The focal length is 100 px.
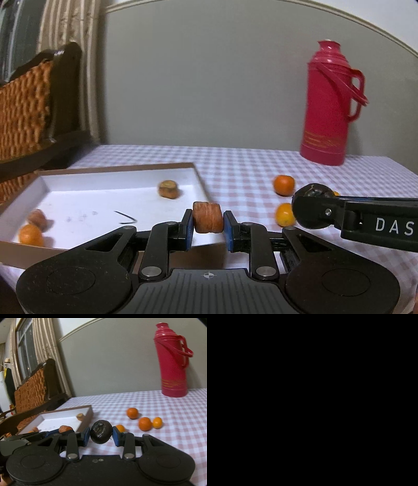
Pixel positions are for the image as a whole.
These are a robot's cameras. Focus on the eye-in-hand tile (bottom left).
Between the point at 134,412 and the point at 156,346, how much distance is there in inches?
13.37

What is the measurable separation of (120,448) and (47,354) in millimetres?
919

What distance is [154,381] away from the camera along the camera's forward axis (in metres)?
0.499

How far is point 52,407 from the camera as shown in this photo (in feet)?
2.186

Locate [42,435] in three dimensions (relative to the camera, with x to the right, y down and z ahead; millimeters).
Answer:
(-126, 65, 172)

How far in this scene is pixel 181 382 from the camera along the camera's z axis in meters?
0.313

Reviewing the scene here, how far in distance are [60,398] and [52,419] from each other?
314 millimetres

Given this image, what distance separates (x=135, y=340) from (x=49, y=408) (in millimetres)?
735

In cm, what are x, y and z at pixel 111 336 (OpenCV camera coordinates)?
(6.8, -43.6, 48.9)

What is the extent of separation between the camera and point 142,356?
0.470 metres

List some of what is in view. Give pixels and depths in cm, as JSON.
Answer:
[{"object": "checked cloth", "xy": [129, 426], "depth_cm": 28.0}, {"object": "wrinkled dark fruit", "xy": [101, 431], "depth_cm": 13.0}, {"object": "wicker-backed wooden chair", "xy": [33, 391], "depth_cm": 79.5}, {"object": "box", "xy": [61, 420], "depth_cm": 42.6}]

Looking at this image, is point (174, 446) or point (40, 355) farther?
point (40, 355)

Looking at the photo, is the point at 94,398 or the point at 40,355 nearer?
the point at 94,398

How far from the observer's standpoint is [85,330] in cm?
53.6

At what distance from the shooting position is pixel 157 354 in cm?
35.9

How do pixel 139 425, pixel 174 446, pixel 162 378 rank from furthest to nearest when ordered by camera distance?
pixel 162 378 → pixel 139 425 → pixel 174 446

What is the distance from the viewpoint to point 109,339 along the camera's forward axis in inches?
19.88

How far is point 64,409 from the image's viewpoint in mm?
431
